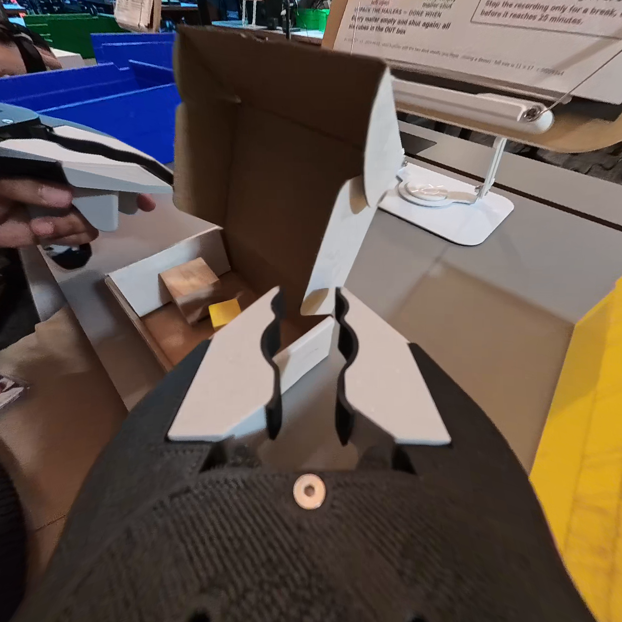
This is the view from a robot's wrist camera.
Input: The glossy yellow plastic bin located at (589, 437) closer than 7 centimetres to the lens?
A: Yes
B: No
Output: B: No
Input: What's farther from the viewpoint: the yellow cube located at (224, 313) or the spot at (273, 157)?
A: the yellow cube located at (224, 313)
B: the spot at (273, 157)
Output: A: the yellow cube located at (224, 313)
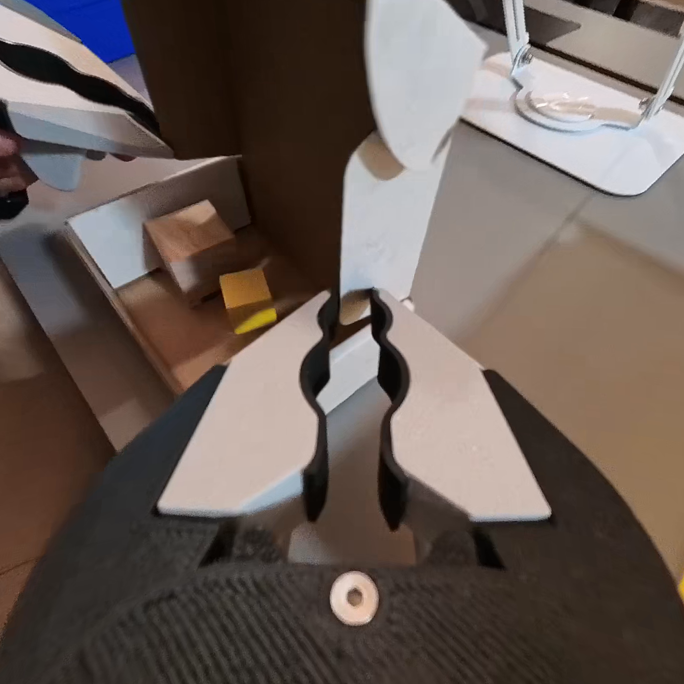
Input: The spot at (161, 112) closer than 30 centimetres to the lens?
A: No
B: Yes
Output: B: Yes
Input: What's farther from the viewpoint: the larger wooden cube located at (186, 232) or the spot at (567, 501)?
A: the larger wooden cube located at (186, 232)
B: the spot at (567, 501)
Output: A: the larger wooden cube located at (186, 232)
